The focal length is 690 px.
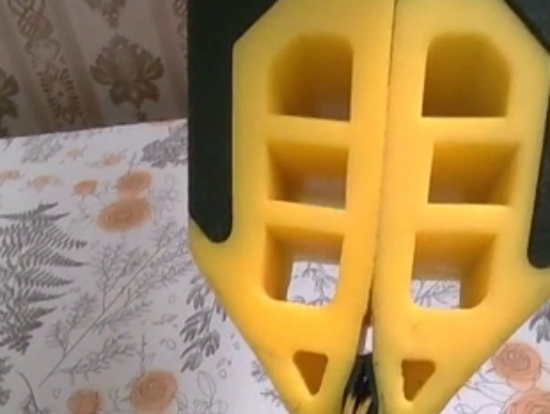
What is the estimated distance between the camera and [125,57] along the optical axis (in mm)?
659

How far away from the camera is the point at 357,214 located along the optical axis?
89mm

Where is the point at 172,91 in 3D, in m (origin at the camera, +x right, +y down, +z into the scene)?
(-0.096, -0.108, 0.679)

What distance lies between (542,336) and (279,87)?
332mm

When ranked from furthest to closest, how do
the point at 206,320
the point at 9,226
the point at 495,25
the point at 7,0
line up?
1. the point at 7,0
2. the point at 9,226
3. the point at 206,320
4. the point at 495,25

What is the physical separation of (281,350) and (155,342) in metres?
0.336

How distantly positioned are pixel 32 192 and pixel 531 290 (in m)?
0.530

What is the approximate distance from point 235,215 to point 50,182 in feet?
1.686

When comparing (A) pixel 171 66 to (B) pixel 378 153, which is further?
(A) pixel 171 66

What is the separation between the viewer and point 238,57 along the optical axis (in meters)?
0.091

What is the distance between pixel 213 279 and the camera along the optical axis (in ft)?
0.308

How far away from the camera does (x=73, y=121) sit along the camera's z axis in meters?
0.701

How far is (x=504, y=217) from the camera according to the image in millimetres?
87

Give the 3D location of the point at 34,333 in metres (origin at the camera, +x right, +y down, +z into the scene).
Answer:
(-0.151, 0.080, 0.435)

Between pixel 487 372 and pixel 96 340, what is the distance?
0.233m

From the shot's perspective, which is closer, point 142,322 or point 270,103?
point 270,103

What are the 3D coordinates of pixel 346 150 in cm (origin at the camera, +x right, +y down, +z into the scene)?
(0.9, -0.7, 8.9)

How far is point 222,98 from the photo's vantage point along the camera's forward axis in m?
0.092

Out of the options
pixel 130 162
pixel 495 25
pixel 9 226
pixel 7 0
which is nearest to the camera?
pixel 495 25

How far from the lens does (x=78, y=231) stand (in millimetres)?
515

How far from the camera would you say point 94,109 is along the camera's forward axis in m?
0.692

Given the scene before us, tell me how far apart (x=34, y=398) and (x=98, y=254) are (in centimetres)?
12.5

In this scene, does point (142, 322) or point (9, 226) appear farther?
point (9, 226)
